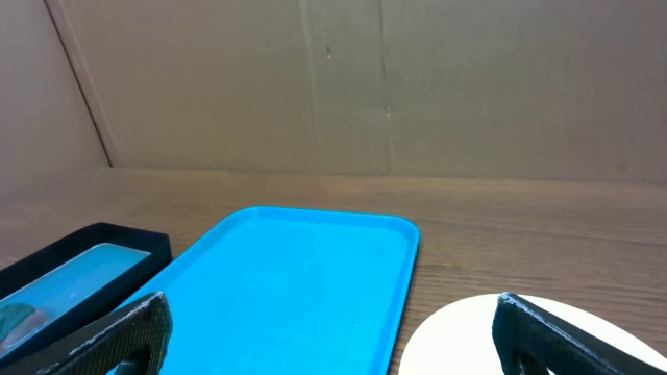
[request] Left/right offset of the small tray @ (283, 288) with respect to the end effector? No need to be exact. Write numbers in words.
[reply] left: five centimetres
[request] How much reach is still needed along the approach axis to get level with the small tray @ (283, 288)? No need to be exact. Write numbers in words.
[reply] twenty-three centimetres
